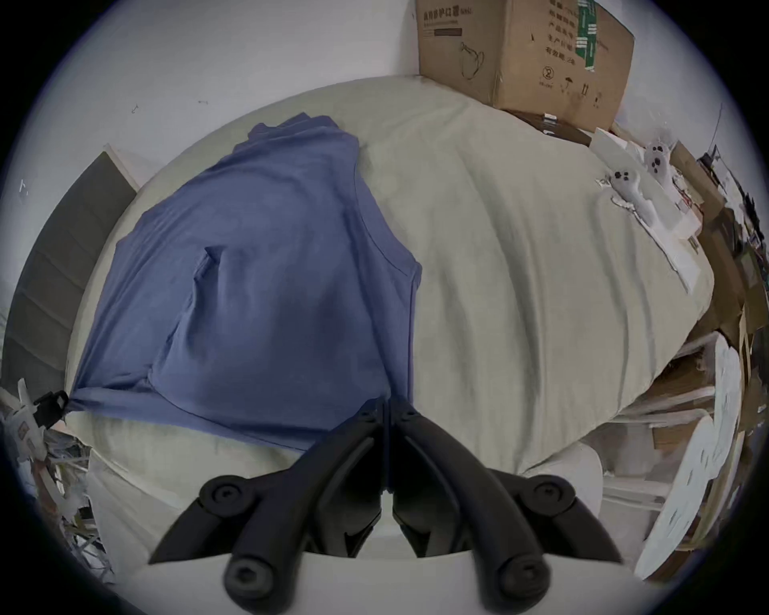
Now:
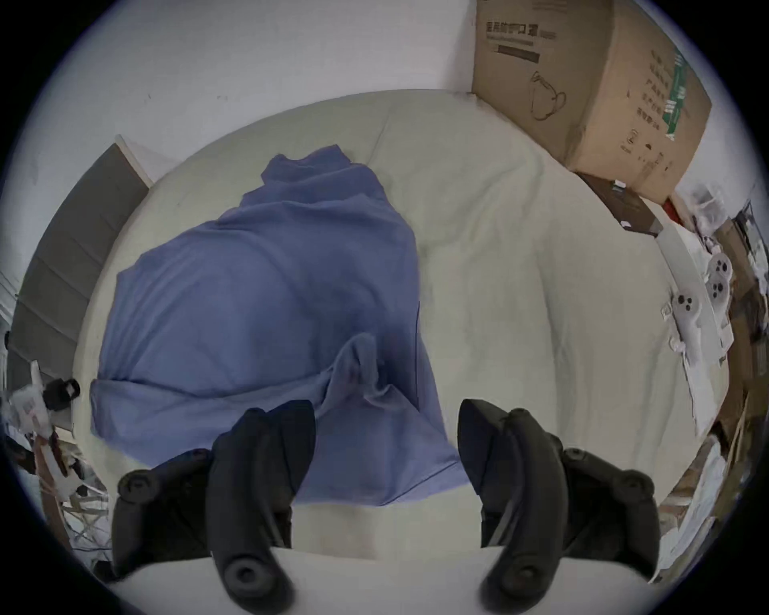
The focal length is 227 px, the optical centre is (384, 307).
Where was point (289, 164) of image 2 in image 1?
[268, 128]
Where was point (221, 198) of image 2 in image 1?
[214, 162]
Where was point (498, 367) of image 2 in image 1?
[424, 184]
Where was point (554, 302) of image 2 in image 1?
[470, 158]
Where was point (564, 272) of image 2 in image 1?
[479, 146]
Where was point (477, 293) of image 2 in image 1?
[404, 156]
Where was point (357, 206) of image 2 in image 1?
[318, 131]
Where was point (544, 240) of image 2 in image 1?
[461, 134]
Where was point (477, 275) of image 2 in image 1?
[404, 150]
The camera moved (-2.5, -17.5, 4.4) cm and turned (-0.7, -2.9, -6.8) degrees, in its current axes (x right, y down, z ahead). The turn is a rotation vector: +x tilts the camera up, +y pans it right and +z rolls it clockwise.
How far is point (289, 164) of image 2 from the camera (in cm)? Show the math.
Match in image 1: (268, 128)
Lens distortion: too large to triangulate
Depth by eye ≈ 28.9 cm
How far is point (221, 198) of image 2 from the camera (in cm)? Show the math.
Match in image 1: (214, 162)
Lens distortion: too large to triangulate
Depth by eye ≈ 32.3 cm
